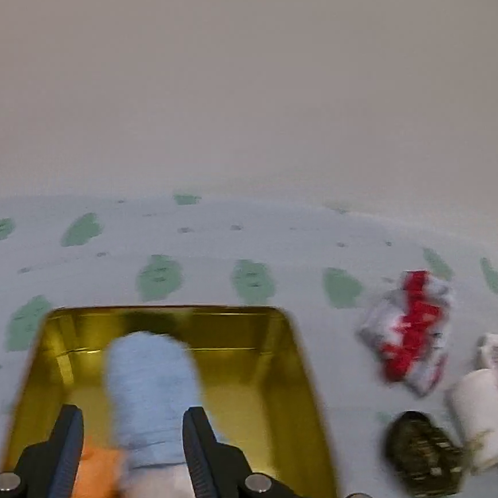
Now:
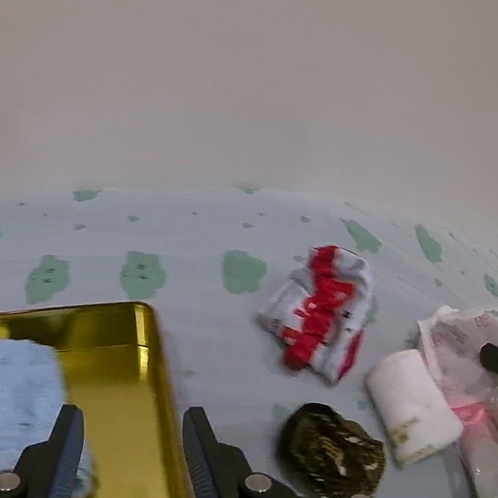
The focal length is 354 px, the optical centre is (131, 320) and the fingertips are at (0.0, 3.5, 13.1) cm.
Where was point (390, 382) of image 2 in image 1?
[468, 397]
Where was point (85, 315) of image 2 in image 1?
[212, 316]
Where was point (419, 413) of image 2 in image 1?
[491, 425]
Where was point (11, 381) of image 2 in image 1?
[152, 375]
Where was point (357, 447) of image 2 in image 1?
[446, 451]
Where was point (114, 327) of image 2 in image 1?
[245, 329]
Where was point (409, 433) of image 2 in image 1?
[484, 442]
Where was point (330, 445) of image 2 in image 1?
[426, 449]
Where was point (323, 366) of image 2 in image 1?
[417, 379]
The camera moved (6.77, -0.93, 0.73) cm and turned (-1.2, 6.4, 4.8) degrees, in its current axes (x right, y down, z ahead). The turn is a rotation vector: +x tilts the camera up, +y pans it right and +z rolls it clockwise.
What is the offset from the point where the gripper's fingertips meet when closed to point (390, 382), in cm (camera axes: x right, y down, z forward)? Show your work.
Match in image 1: (468, 397)
Lens distortion: too large to triangulate
Estimated depth ≈ 20.4 cm
Right of the camera ≈ 18.9 cm
Down from the camera ≈ 4.6 cm
Offset = (right, down, depth) − fingertips = (18.9, 4.6, 20.4) − (0.0, 3.5, 13.1) = (18.9, 1.1, 7.3) cm
Between the fingers? no
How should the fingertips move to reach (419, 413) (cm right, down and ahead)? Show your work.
Match in image 1: (491, 425)
Lens distortion: too large to triangulate
Estimated depth ≈ 18.0 cm
Right of the camera ≈ 20.2 cm
Down from the camera ≈ 6.5 cm
Offset = (right, down, depth) − fingertips = (20.2, 6.5, 18.0) − (0.0, 3.5, 13.1) = (20.2, 3.0, 4.9) cm
Between the fingers? no
